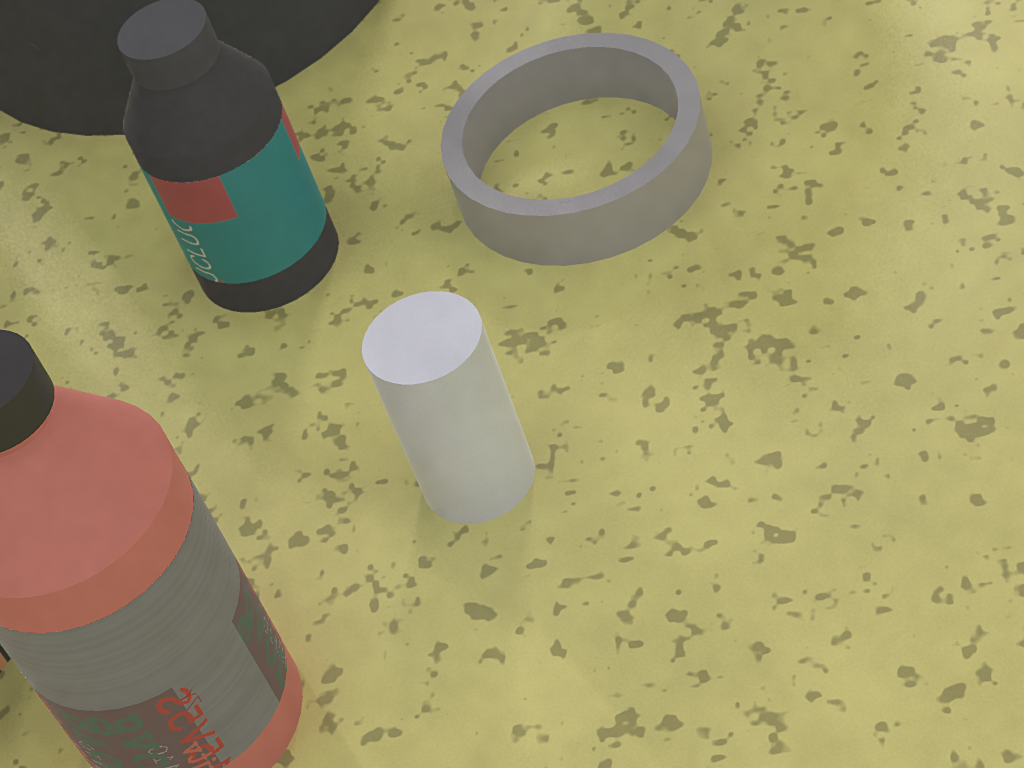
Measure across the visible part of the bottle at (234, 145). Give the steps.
Physical size ~ 5.1 cm
Edge pixels: (151, 187), (288, 119)
Size in pixels = sqrt((288 - 151)**2 + (187 - 119)**2) = 153 px
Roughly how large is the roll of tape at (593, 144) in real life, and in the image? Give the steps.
Physical size ~ 8.8 cm
Edge pixels: (450, 181), (704, 117)
Size in pixels = sqrt((704 - 450)**2 + (181 - 117)**2) = 262 px
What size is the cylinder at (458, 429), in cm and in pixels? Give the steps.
Physical size ~ 7.5 cm
Edge pixels: (406, 298), (494, 518)
Size in pixels = sqrt((494 - 406)**2 + (518 - 298)**2) = 237 px
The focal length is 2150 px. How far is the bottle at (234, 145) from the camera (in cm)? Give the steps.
Depth = focal length * physical size / size in pixels = 2150 * 5.1 / 153 = 71.7 cm
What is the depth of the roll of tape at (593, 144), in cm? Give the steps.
Depth = focal length * physical size / size in pixels = 2150 * 8.8 / 262 = 72.2 cm
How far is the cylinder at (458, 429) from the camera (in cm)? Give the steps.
Depth = focal length * physical size / size in pixels = 2150 * 7.5 / 237 = 68.0 cm
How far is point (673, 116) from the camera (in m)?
0.758
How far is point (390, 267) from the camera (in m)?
0.744
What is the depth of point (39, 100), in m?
0.828
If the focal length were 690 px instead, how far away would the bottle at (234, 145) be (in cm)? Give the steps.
Depth = focal length * physical size / size in pixels = 690 * 5.1 / 153 = 23.0 cm
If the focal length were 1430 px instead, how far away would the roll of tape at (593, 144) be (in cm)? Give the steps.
Depth = focal length * physical size / size in pixels = 1430 * 8.8 / 262 = 48.0 cm
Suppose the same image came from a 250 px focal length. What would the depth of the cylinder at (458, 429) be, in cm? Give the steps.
Depth = focal length * physical size / size in pixels = 250 * 7.5 / 237 = 7.9 cm
